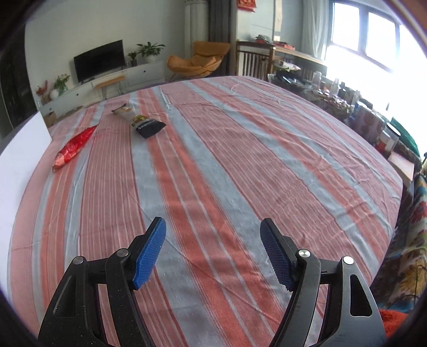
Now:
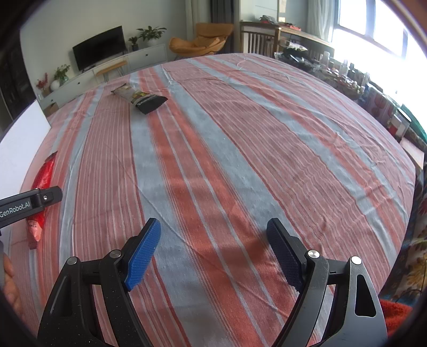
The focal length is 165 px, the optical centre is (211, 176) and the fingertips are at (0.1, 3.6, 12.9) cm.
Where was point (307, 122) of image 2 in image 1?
[293, 147]
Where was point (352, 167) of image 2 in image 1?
[334, 187]
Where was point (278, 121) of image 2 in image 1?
[266, 147]
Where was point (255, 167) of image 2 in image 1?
[243, 191]
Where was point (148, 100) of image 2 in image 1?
[148, 125]
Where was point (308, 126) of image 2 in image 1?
[293, 151]
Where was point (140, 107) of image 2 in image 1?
[141, 131]
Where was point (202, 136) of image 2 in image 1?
[196, 162]
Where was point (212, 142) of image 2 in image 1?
[206, 168]
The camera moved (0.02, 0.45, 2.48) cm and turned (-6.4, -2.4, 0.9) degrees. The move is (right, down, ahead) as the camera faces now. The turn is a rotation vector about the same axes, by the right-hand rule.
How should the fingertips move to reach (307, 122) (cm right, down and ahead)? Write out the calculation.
In image 1: (293, 147)
Lens distortion: too large to triangulate
Depth ≈ 20.3 cm
Right of the camera ≈ 14.2 cm
Down from the camera ≈ -7.9 cm
Offset = (right, down, depth) - fingertips = (14.2, -7.9, 20.3) - (0.1, 3.6, 12.9) = (14.1, -11.5, 7.4) cm
Would the fingertips close on that exact spot? no
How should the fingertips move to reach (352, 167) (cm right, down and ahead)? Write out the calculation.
In image 1: (334, 187)
Lens distortion: too large to triangulate
Depth ≈ 14.9 cm
Right of the camera ≈ 17.7 cm
Down from the camera ≈ -1.1 cm
Offset = (right, down, depth) - fingertips = (17.7, -1.1, 14.9) - (0.1, 3.6, 12.9) = (17.6, -4.7, 2.0) cm
Would the fingertips close on that exact spot? no
